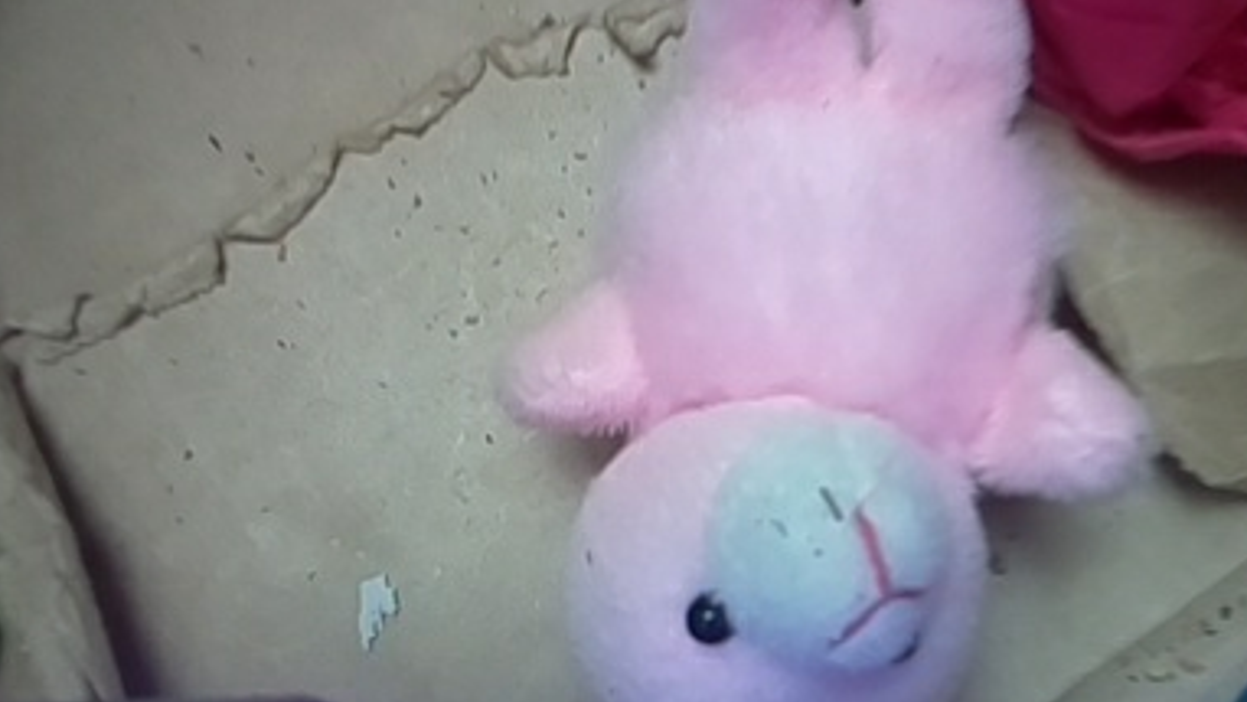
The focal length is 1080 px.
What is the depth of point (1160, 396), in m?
0.104
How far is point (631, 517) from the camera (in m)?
0.086
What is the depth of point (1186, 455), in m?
0.104
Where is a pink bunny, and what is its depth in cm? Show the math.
Location: (814, 341)
Endpoints: (509, 373), (984, 567)
Span in pixels = √((984 - 509)² + (567 - 373)²) = 513 px
Actual span ≈ 4.4 cm
Depth = focal length · actual span / span in pixels = 1080 · 4.4 / 513 = 9.3 cm
